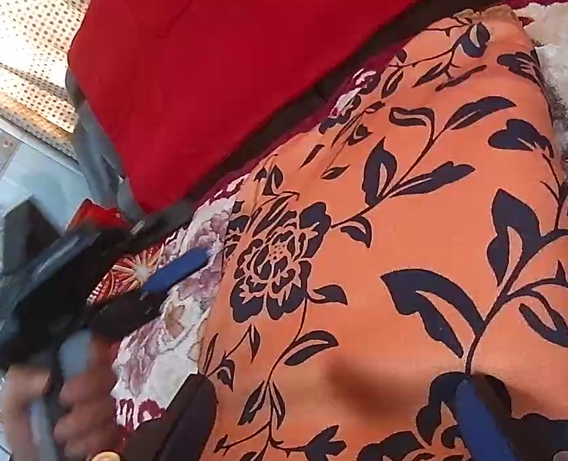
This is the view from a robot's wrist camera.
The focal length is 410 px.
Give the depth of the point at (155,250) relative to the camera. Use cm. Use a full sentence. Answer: The point at (155,250) appears at a camera distance of 80.4 cm.
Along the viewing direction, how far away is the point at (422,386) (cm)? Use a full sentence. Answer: In camera coordinates, the point at (422,386) has a depth of 12.2 cm.
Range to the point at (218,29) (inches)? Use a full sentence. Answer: In this image, the depth of the point at (218,29) is roughly 22.4 in.
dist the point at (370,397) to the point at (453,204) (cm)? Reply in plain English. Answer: Straight-line distance, the point at (370,397) to the point at (453,204): 8.0 cm.
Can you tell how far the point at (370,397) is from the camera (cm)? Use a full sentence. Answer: In this image, the depth of the point at (370,397) is roughly 13.6 cm.
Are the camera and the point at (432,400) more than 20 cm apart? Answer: no
